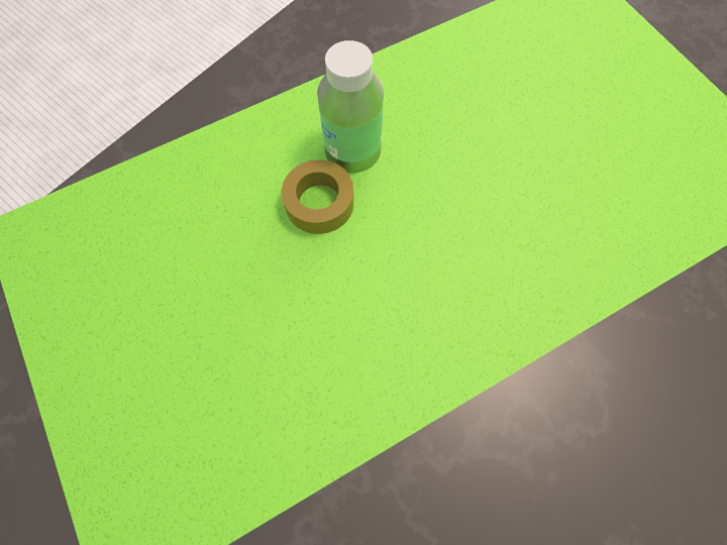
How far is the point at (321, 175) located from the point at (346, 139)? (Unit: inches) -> 1.4 inches.
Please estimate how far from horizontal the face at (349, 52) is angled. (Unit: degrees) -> 0°.
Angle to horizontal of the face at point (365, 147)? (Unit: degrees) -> 90°.
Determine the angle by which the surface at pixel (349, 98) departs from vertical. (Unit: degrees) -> 28°.
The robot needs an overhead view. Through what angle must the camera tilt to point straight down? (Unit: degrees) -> 21°.
